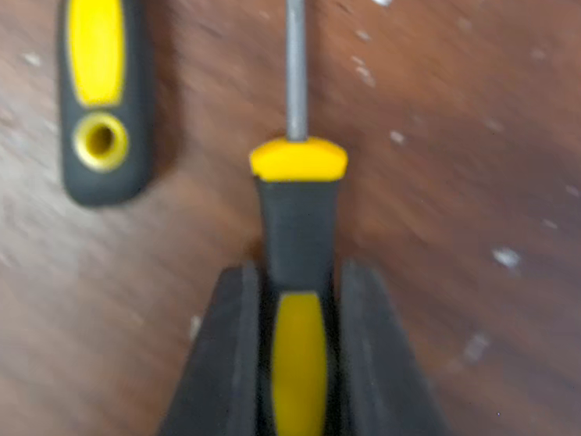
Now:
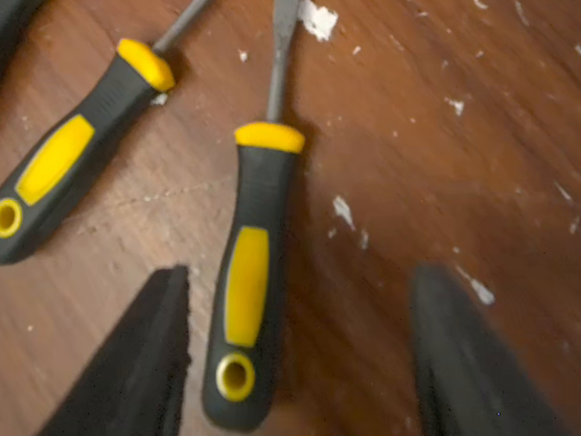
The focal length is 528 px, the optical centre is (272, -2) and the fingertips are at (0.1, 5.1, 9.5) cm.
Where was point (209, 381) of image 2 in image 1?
[68, 155]
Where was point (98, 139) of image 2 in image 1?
out of view
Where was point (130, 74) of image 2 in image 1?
out of view
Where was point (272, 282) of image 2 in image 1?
[130, 30]
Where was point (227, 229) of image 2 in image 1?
out of view
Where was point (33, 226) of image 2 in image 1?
out of view
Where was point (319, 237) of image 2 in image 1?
out of view
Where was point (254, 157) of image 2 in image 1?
out of view
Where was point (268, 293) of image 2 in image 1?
[126, 41]
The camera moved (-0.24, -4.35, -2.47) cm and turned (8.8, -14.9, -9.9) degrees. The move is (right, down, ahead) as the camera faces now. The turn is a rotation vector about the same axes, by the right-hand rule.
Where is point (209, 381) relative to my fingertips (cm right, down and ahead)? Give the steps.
Same point in image 1: (68, 155)
Lens distortion: small, but non-square pixels can throw off triangulation
Estimated depth ≈ 11.4 cm
Right of the camera ≈ -1.4 cm
Down from the camera ≈ 7.7 cm
Offset = (right, down, depth) − fingertips = (-1.4, 7.7, 11.4) − (0.1, 5.1, 9.5) = (-1.5, 2.6, 1.9) cm
Between the fingers? no
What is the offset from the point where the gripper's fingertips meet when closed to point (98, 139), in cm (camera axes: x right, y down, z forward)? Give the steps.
Same point in image 1: out of view, so can't triangulate
Estimated depth ≈ 13.6 cm
Right of the camera ≈ -4.5 cm
Down from the camera ≈ 3.4 cm
Offset = (right, down, depth) − fingertips = (-4.5, 3.4, 13.6) − (0.1, 5.1, 9.5) = (-4.6, -1.7, 4.1) cm
Between the fingers? no
